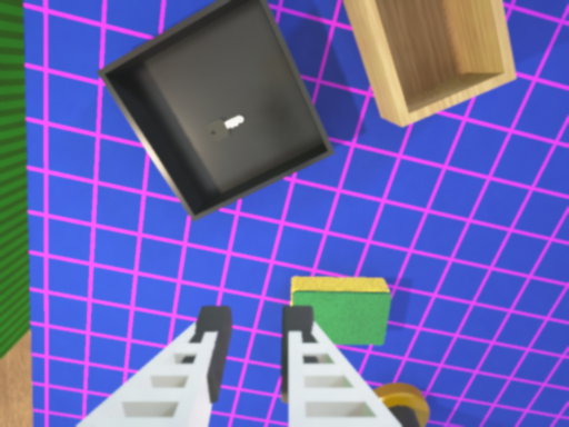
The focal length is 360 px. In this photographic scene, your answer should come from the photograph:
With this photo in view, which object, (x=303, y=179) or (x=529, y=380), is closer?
(x=303, y=179)

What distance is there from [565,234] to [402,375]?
0.876 feet

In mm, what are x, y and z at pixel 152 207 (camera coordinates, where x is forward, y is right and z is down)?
(399, -146, -7)

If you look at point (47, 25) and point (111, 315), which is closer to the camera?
point (47, 25)

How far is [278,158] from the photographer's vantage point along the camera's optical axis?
0.377m

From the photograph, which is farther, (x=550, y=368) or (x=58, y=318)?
(x=550, y=368)

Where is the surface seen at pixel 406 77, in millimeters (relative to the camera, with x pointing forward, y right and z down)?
(349, 118, -132)

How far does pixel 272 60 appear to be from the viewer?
1.123 feet

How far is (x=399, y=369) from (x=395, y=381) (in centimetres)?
2.2

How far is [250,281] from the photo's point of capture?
1.430 feet

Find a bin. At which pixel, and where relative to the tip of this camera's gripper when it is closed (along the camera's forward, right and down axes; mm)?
(430, 52), offset (233, 147, -183)

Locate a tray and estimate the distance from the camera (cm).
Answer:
(213, 86), 35.0 cm

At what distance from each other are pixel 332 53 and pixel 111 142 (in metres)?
0.240

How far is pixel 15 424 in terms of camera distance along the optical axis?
1.415 metres

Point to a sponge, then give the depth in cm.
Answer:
(346, 307), 40.8 cm

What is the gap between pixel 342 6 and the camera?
32.9 cm

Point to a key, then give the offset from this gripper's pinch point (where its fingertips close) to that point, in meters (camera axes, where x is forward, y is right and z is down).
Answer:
[222, 127], offset (0.253, -0.054, -0.118)

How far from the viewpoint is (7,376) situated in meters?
1.324

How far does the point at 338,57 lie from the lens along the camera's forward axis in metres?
0.345

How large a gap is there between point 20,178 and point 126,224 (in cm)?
36.8

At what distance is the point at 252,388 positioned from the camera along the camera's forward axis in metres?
0.499
